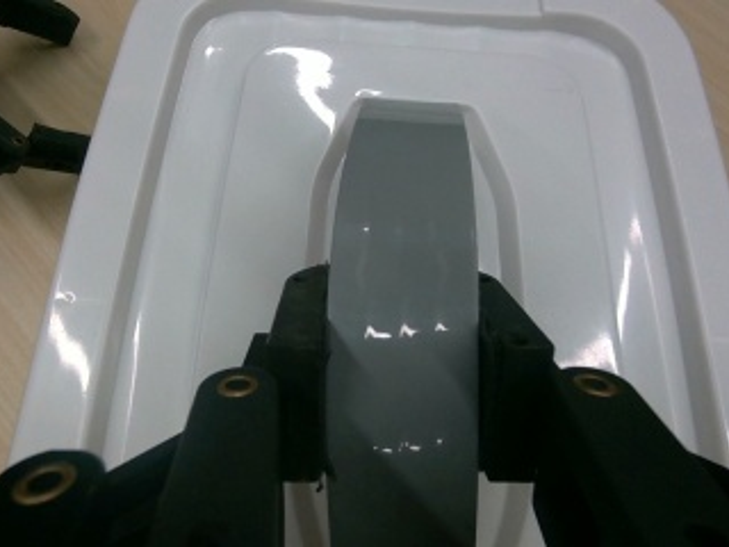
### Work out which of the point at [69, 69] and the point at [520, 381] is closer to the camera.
point at [520, 381]

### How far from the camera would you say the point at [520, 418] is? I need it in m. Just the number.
0.074

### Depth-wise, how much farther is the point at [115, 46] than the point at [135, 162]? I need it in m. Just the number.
0.162

